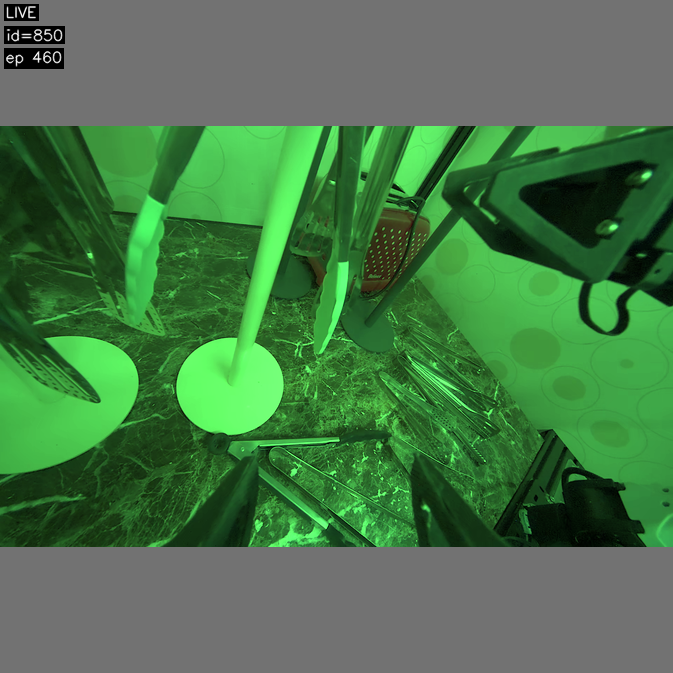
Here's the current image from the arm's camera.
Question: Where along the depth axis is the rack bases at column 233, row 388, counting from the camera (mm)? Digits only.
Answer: 329

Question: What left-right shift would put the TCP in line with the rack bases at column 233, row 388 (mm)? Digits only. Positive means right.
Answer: -141

